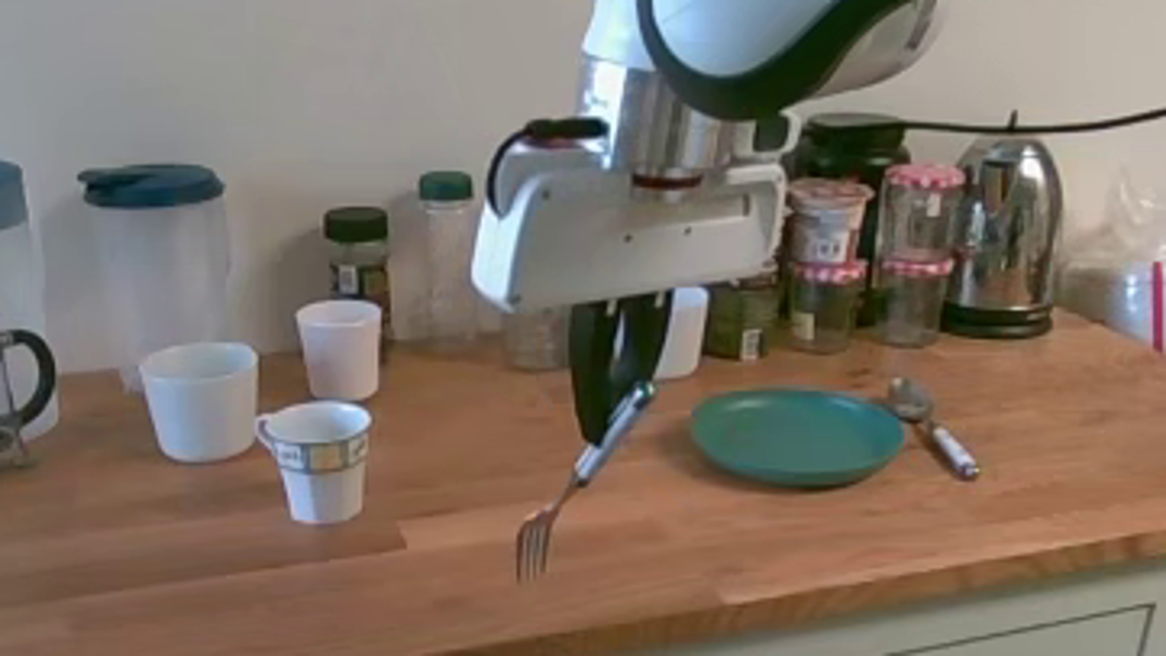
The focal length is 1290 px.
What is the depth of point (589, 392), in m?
0.767
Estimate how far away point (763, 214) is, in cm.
75.7
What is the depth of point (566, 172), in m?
0.663
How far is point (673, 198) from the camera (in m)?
0.715
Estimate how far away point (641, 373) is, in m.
0.770
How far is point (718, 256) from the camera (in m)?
0.751
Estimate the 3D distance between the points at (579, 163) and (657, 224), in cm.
6.8
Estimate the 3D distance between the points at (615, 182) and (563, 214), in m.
0.033
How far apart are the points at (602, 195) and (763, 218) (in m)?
0.124
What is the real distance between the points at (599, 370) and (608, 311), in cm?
3.6
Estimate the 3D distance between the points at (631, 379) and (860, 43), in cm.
26.5
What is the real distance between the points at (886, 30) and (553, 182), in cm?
17.7
